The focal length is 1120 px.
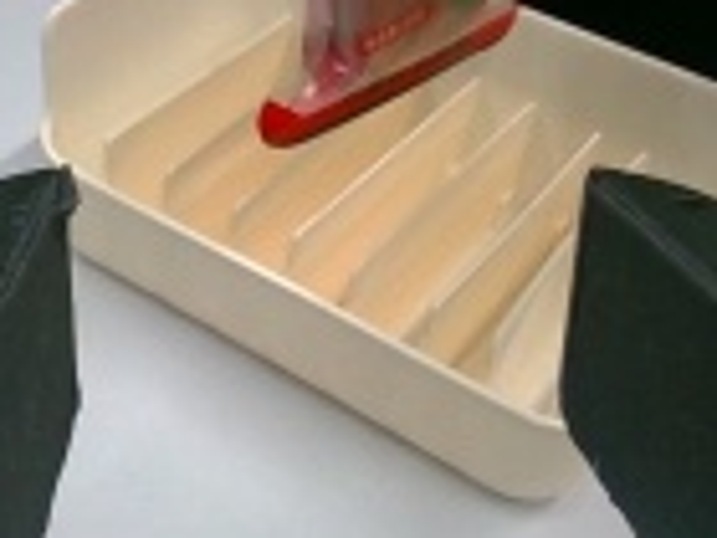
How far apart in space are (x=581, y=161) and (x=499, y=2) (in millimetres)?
78

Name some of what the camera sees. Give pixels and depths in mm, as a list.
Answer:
- tray [678,130]: 404 mm

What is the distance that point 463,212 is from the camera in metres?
0.409

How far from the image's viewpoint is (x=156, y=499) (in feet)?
1.140

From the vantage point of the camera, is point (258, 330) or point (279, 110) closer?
point (279, 110)

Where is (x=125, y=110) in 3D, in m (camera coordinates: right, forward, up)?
(-0.092, 0.431, 0.062)

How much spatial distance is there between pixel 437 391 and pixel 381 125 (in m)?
0.130

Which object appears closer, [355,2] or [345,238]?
[355,2]

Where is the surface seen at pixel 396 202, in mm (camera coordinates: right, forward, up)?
(13, 409, 24)

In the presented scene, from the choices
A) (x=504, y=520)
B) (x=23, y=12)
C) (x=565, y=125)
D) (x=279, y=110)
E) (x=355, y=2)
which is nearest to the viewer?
(x=355, y=2)

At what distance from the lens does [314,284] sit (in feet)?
1.244

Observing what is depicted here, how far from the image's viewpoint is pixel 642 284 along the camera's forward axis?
3.83 inches

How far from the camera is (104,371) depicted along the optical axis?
383 mm

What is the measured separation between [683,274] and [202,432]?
29.4 cm

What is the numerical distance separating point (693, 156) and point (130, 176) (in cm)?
19.9

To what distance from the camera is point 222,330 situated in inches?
15.40

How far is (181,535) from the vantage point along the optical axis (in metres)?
0.339

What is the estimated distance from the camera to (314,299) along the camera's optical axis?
1.142 ft
